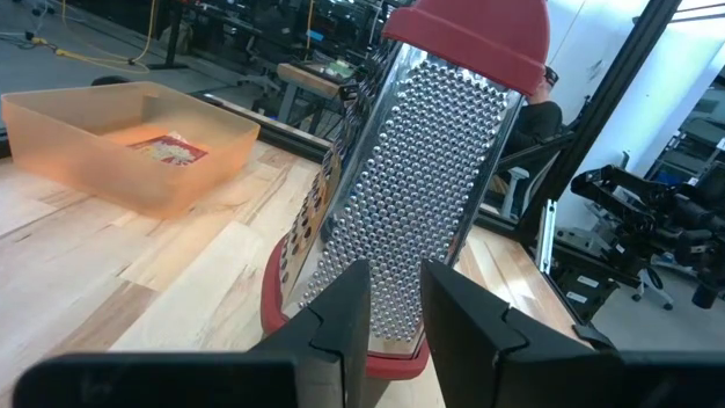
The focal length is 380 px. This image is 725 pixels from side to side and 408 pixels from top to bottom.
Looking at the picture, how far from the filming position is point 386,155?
18.9 cm

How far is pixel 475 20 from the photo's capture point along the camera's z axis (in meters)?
0.168

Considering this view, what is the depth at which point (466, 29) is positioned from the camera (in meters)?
0.169

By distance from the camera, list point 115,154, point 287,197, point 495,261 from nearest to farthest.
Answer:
point 115,154 < point 287,197 < point 495,261

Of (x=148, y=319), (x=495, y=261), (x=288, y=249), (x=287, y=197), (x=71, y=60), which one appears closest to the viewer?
(x=288, y=249)

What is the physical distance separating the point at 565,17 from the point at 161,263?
5.232m

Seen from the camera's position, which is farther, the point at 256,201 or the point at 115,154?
the point at 256,201

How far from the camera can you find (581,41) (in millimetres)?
4366

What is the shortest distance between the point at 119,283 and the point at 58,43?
487.3cm

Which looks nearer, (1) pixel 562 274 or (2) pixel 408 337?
(2) pixel 408 337

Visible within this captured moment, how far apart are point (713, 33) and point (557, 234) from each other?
15.452ft

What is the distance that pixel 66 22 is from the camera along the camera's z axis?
15.331 ft

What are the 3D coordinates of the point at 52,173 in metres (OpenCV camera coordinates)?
(-0.316, -0.031, 0.382)

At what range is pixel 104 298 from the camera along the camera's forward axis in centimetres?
28.2

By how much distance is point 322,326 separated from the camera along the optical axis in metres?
0.066

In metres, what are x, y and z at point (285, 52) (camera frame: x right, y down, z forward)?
(-0.974, -1.915, 4.772)

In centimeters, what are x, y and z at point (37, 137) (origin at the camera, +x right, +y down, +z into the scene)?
(-31.7, -6.5, 36.5)

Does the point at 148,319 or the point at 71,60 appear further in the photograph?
the point at 71,60

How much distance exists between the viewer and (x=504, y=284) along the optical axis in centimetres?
57.6

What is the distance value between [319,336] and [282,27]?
512.8cm

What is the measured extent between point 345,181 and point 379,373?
117 mm

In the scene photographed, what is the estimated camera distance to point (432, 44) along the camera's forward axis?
0.171 meters

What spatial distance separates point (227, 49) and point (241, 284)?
5.358m
